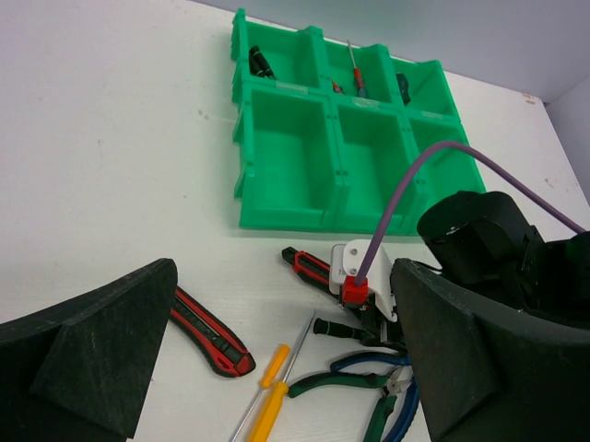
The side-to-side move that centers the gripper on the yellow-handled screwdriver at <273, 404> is 1.9 centimeters left.
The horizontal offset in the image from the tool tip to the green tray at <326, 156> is 4.4 centimeters right.
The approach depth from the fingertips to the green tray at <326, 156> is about 28.0 centimeters.
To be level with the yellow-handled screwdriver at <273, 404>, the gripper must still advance 0.9 centimeters.
